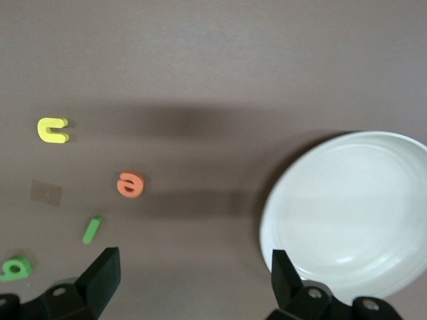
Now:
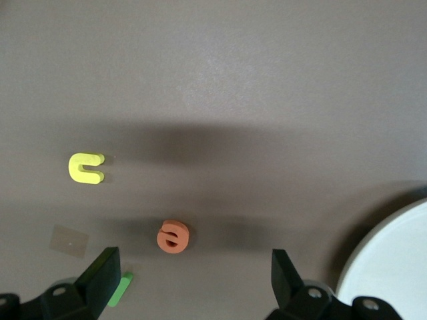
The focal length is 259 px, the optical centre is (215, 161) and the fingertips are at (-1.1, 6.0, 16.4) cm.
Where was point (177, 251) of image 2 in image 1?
[134, 195]
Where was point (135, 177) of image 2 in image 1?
[95, 136]
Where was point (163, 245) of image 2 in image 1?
[122, 191]
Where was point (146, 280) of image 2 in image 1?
[112, 221]
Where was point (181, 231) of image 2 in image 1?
[137, 179]
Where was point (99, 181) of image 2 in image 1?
[65, 140]
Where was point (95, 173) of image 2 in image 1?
[61, 134]
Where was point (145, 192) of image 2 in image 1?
[104, 148]
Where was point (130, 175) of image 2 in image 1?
[91, 135]
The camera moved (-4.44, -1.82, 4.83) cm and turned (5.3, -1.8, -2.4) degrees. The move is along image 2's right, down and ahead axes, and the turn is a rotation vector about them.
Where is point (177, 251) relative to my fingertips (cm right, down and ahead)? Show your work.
Match in image 1: (134, 195)
Lens distortion: small
Without the rotation = (134, 195) rotated by (-5.3, 1.8, 2.4) degrees = (140, 216)
Disparity in x = 140 - 177 = -37 px
Pixels from centre = 140 - 215 = -75 px
Depth = (focal length * move right - pixels from centre * move ahead) / disparity = (259 * (-4.44) - (-75) * 4.83) / (-37) = (-1149.96 - (-362.25)) / (-37) = -787.71 / (-37) = 21.3 cm
Right of the camera = (x - centre x) * depth / focal length = (177 - 215) * 21.3 / 259 = -3.1 cm
Down from the camera = (y - centre y) * depth / focal length = (251 - 161) * 21.3 / 259 = 7.4 cm
From the fingertips = (right, down, depth) - fingertips = (-3.1, 7.4, 21.3) - (-1.1, 6.0, 16.4) = (-2.0, 1.4, 4.9) cm
Between the fingers? no
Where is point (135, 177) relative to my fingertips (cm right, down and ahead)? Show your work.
Match in image 1: (95, 136)
Lens distortion: small
Without the rotation = (95, 136) rotated by (-5.3, 1.8, 2.4) degrees = (106, 155)
Disparity in x = 106 - 135 = -29 px
Pixels from centre = 106 - 215 = -109 px
Depth = (focal length * move right - pixels from centre * move ahead) / disparity = (259 * (-4.44) - (-109) * 4.83) / (-29) = (-1149.96 - (-526.47)) / (-29) = -623.49 / (-29) = 21.5 cm
Right of the camera = (x - centre x) * depth / focal length = (135 - 215) * 21.5 / 259 = -6.6 cm
Down from the camera = (y - centre y) * depth / focal length = (177 - 161) * 21.5 / 259 = 1.3 cm
From the fingertips = (right, down, depth) - fingertips = (-6.6, 1.3, 21.5) - (-1.1, 6.0, 16.4) = (-5.5, -4.7, 5.1) cm
Between the fingers? no
